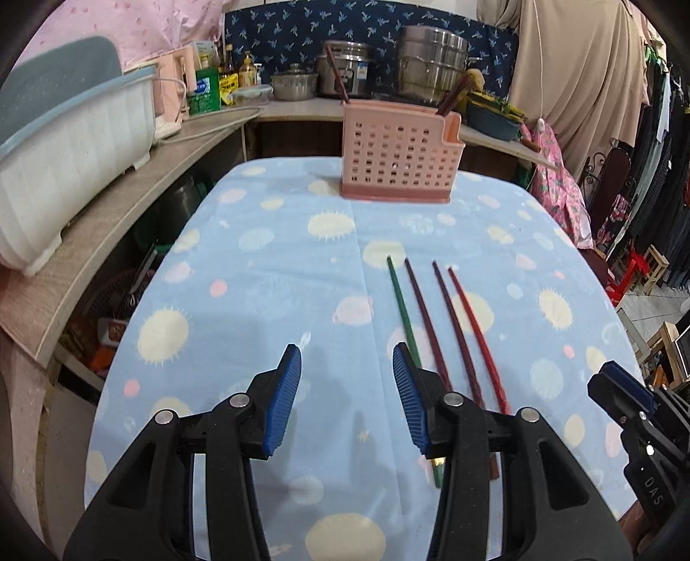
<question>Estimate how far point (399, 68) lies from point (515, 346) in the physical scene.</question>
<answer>Straight line: 101.1 centimeters.</answer>
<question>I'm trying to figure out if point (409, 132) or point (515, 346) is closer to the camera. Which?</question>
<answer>Point (515, 346) is closest.</answer>
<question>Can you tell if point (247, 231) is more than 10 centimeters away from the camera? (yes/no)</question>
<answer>Yes.</answer>
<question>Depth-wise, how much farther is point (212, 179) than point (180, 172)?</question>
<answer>The gap is 36.4 centimeters.</answer>
